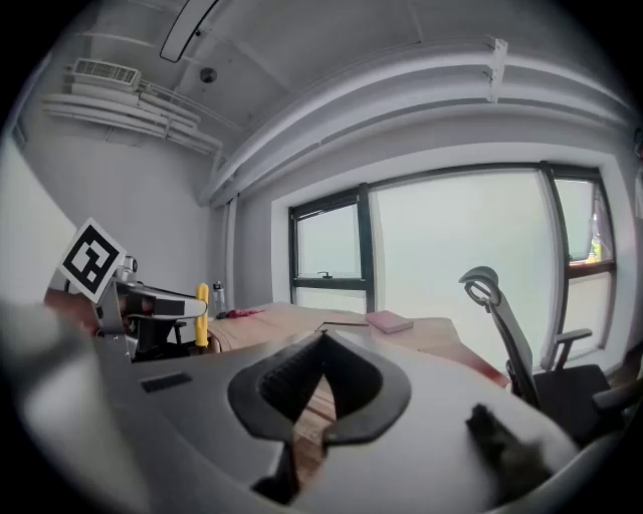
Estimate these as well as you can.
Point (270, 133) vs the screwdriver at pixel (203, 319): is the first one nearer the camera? no
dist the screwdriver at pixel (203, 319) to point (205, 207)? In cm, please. Close to 247 cm.
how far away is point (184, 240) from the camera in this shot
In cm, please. Roughly 162 cm from the viewpoint.
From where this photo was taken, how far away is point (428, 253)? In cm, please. Estimated at 107 cm.
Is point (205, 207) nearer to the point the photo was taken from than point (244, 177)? no
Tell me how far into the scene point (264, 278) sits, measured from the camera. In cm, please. Roughly 159 cm.
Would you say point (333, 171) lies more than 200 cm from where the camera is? no
